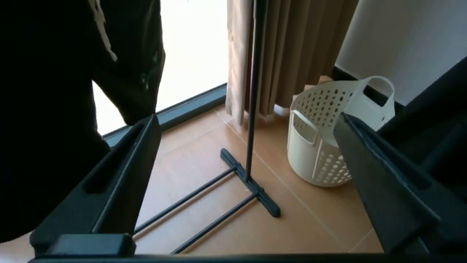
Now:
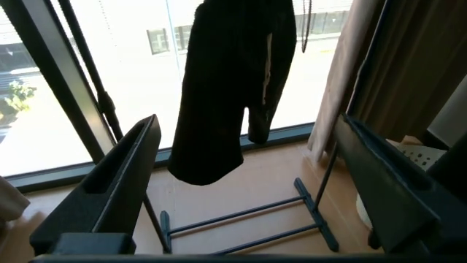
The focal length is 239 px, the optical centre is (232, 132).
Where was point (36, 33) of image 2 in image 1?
out of view
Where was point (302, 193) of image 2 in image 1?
[231, 164]
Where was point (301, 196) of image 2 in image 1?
[231, 168]
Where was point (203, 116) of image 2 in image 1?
out of view
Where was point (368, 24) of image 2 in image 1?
out of view
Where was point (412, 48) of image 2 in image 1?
out of view
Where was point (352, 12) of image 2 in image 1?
out of view
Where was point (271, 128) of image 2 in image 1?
[182, 99]
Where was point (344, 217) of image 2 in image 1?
[279, 176]
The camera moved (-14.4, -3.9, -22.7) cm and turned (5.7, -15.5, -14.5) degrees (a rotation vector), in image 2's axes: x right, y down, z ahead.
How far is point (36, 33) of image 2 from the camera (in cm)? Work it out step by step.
In image 1: out of view, so can't triangulate
Estimated depth: about 83.1 cm
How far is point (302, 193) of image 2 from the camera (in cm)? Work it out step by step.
In image 1: (231, 164)
Lens distortion: small
Corrected for the turn = (231, 164) rotated by (-5.7, 15.5, 14.5) degrees = (285, 197)
Parallax in x = 285 - 302 = -17 px
Pixels from centre = 285 - 232 = 53 px
Depth = (focal length * move right - pixels from centre * move ahead) / parallax = (239 * (-14.4) - 53 * (-22.7)) / (-17) = (-3441.6 - (-1203.1)) / (-17) = -2238.5 / (-17) = 131.7 cm
